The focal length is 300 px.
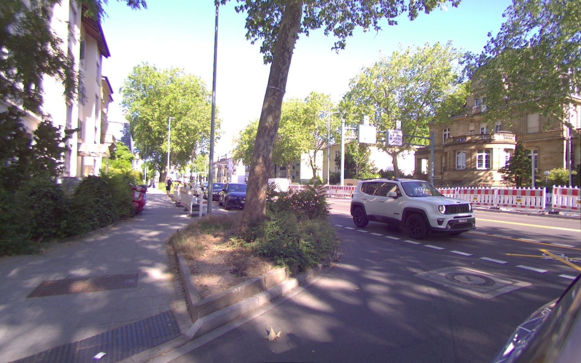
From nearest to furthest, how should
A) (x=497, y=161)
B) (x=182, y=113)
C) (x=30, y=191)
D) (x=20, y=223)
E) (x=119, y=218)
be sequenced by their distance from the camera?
(x=20, y=223), (x=30, y=191), (x=119, y=218), (x=497, y=161), (x=182, y=113)

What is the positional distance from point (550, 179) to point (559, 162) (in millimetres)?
1895

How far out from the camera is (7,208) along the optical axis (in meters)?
5.53

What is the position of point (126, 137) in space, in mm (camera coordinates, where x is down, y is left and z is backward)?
(-7623, 31293, -58806)

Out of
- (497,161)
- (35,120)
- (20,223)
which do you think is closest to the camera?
(20,223)

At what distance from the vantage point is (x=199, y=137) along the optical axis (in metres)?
50.7

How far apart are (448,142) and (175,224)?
127 feet

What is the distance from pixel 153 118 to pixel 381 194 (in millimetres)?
49449

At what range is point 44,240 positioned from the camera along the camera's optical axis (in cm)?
618

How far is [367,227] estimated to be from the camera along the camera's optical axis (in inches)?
409

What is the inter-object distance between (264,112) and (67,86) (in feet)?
13.9

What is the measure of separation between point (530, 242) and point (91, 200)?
36.1 feet

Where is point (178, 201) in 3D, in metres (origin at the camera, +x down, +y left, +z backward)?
(1.41, 6.62, -18.35)

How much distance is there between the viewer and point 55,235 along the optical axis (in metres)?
6.44

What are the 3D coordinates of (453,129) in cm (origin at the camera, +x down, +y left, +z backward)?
(-674, -2380, -4282)

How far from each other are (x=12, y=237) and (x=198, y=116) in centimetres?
4349

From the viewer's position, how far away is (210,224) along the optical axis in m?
8.17

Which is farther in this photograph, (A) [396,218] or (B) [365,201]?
(B) [365,201]

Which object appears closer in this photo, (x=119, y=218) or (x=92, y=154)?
(x=119, y=218)

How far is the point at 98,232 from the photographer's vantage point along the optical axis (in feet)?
24.9

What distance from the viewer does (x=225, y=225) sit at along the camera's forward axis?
25.9ft

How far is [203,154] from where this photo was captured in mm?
55399

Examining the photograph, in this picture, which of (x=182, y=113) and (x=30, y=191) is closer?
(x=30, y=191)
